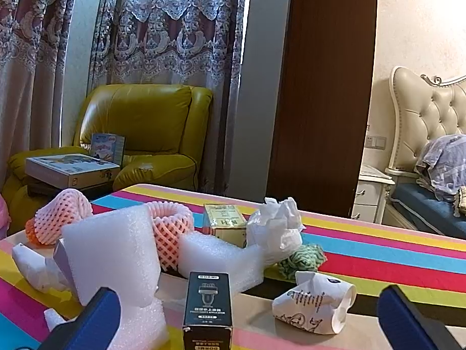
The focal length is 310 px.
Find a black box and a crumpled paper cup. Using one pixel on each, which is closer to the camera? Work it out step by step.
Black box: pixel (207, 315), depth ≈ 24.0 cm
Crumpled paper cup: pixel (313, 305), depth ≈ 27.7 cm
Compare the depths: 24.0 < 27.7
Closer to the camera: black box
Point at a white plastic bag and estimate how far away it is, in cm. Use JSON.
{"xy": [275, 224], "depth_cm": 34.1}
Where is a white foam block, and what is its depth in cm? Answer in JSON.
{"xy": [114, 259], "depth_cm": 20.5}
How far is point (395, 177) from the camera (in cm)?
192.3
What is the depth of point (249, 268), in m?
0.343
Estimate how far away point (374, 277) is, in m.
0.399
